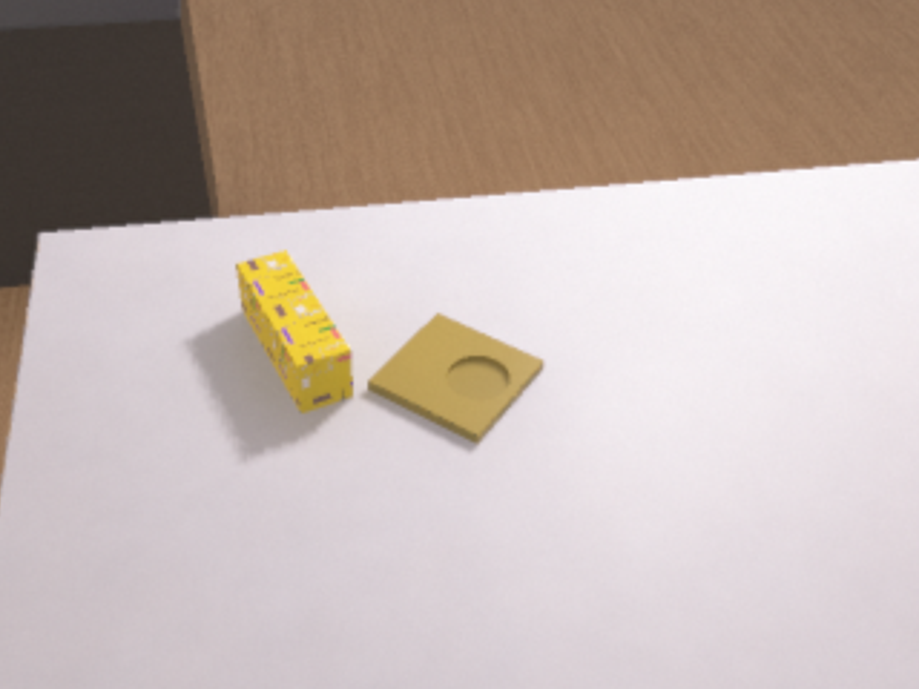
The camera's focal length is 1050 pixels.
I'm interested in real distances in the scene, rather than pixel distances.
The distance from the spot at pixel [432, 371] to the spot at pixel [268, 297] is 0.114m.
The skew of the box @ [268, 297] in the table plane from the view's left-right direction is 62°.
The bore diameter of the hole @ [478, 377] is 0.040m.
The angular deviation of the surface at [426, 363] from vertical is 90°.
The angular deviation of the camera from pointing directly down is 48°.
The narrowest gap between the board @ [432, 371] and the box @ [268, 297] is 0.011m.
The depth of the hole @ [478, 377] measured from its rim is 0.004m.
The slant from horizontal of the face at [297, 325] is 0°.
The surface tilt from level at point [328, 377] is 90°.
